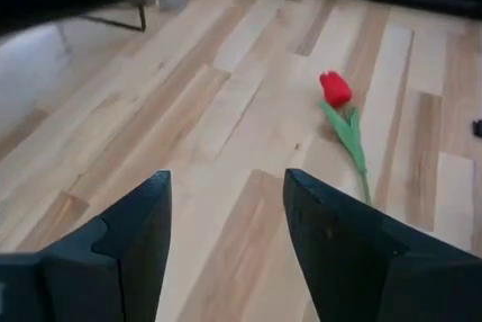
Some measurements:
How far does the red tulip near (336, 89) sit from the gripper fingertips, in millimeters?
380
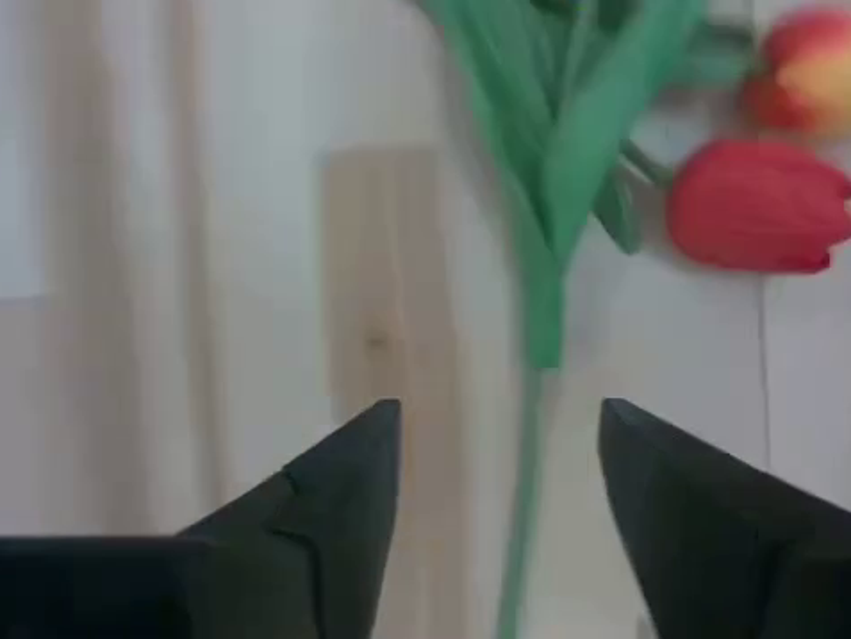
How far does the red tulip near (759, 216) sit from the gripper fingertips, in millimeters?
89
